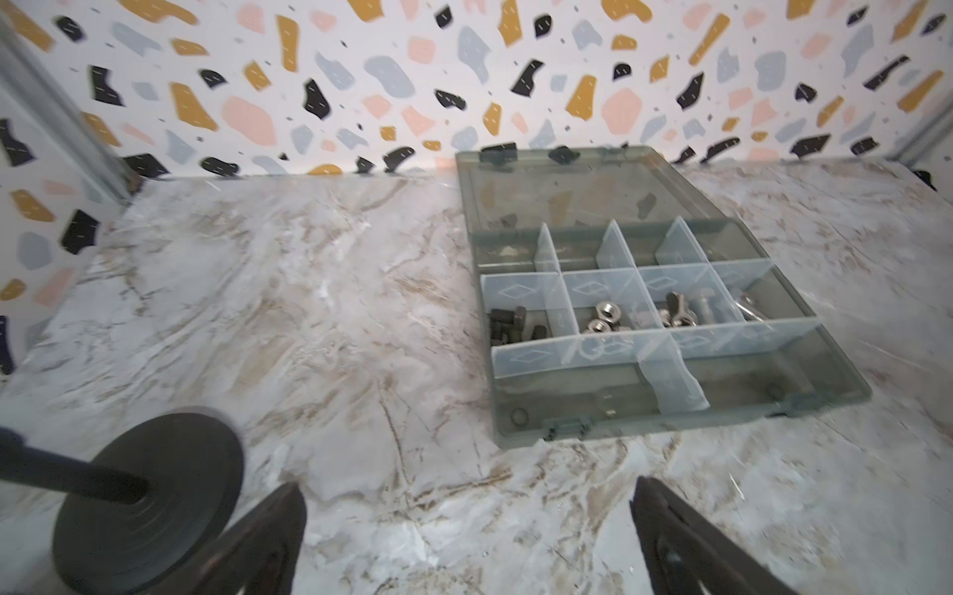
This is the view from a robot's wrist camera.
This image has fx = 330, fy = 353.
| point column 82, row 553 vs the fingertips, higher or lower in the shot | Lower. |
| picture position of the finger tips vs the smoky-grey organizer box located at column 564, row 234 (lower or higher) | Lower. |
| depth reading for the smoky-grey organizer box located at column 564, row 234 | 0.357 m. |
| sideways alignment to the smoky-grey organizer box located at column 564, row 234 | Right 0.100 m. |
